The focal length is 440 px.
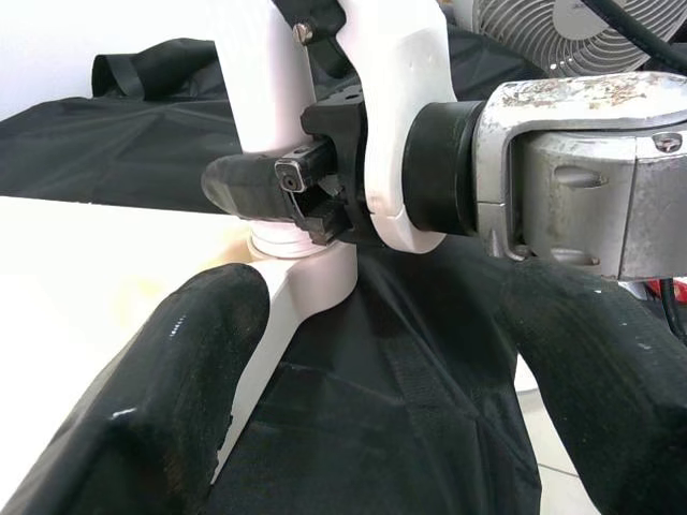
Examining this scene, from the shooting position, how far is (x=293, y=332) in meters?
0.223

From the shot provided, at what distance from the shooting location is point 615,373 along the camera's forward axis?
0.062 m

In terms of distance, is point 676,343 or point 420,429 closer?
point 676,343

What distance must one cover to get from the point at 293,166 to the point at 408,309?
0.119 metres

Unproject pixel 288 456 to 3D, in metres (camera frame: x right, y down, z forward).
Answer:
(-0.023, 0.084, 0.183)

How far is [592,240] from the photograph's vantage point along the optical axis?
10.8 centimetres

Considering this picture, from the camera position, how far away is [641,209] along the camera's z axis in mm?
99

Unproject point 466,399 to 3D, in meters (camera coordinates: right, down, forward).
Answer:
(0.055, 0.064, 0.194)

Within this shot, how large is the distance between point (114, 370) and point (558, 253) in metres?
0.107

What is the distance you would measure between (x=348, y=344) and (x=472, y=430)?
0.071 m

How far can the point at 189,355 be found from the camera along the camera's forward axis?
65 millimetres

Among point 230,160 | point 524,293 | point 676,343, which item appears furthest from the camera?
point 230,160

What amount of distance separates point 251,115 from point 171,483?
139 millimetres

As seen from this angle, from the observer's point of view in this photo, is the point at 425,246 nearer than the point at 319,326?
Yes

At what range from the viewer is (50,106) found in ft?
1.665

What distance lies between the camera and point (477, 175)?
4.76 inches

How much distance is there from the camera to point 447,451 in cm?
17.9

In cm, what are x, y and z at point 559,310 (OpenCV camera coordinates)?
(3.8, 1.0, 7.6)

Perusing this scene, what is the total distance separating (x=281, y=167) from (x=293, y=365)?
0.111 m

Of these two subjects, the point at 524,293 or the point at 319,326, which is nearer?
the point at 524,293

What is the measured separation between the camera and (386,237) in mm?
150

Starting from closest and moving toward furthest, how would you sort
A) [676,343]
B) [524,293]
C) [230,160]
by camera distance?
[676,343] → [524,293] → [230,160]

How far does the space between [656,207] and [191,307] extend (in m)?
0.102
